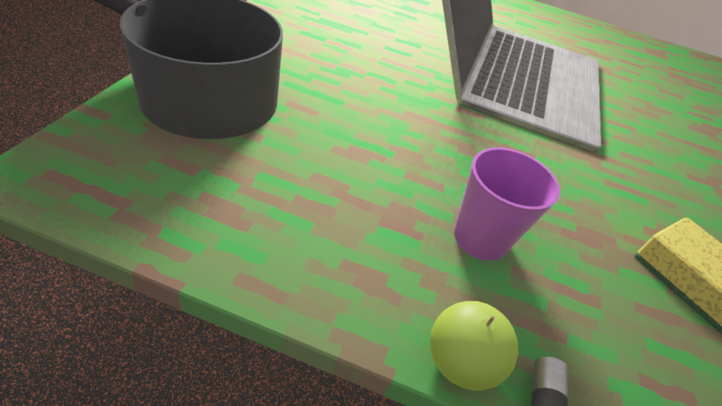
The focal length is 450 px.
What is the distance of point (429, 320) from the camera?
0.394 meters

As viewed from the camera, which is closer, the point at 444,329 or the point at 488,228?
the point at 444,329

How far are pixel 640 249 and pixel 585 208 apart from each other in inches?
3.00

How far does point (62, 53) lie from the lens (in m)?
2.115

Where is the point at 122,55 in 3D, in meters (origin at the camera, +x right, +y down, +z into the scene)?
(-1.165, -0.721, 2.192)

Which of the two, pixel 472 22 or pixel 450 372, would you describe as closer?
pixel 450 372

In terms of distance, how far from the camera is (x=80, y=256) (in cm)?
38.6

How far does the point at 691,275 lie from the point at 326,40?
22.90 inches

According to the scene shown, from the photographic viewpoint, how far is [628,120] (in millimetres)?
717

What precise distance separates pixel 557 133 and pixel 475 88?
136 mm

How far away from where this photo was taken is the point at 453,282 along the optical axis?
428mm

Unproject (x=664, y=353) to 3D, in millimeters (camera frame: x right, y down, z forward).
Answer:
(279, 138, 413)

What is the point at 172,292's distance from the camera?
373 mm

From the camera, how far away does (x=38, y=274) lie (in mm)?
1324

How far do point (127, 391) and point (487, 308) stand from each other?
44.60 inches

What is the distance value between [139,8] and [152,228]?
0.266m

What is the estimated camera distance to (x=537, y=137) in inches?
24.95

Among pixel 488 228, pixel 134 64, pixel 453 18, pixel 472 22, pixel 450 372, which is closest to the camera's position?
pixel 450 372

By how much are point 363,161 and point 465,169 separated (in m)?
0.129

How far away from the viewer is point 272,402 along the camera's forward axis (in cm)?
118.8

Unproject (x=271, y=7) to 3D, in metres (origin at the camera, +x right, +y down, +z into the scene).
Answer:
(-0.155, -0.337, 0.776)

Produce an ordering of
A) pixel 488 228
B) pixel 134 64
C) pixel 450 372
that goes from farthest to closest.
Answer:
pixel 134 64
pixel 488 228
pixel 450 372

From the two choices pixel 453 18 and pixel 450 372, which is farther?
pixel 453 18
